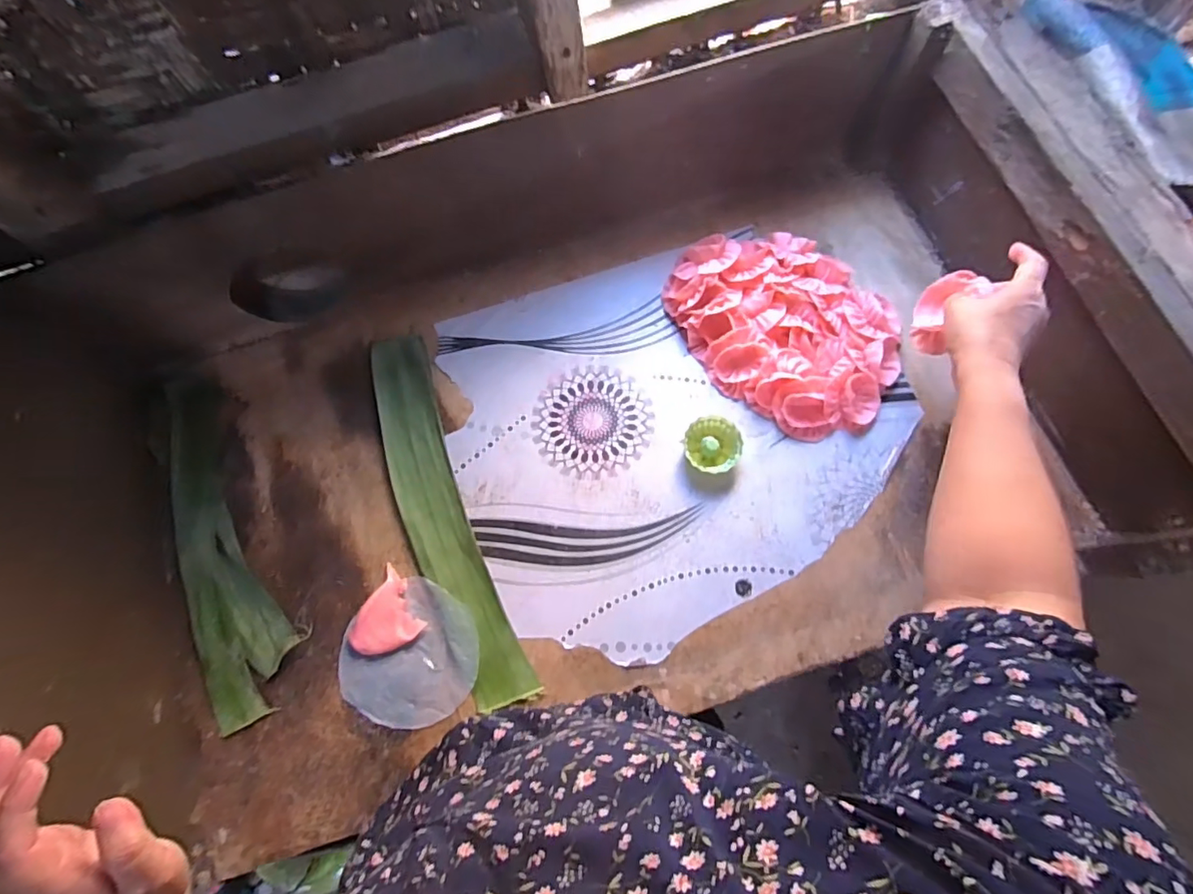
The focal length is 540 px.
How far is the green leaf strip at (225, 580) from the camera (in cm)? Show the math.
Edge pixels: (184, 379), (270, 714)
True size ≈ 38.0 cm
Apparent size = √((270 - 184)² + (714 - 379)²) = 346 px
Depth = focal length · true size / apparent size = 540 · 38.0 / 346 = 59.3 cm
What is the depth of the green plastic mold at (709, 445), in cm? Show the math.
Edge pixels: (683, 445), (743, 445)
True size ≈ 6.5 cm
Apparent size = 743 - 683 = 60 px
Depth = focal length · true size / apparent size = 540 · 6.5 / 60 = 58.5 cm
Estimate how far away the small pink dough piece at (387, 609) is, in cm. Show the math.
Edge pixels: (406, 579), (360, 654)
True size ≈ 9.1 cm
Apparent size = √((406 - 360)² + (654 - 579)²) = 88 px
Depth = focal length · true size / apparent size = 540 · 9.1 / 88 = 55.8 cm
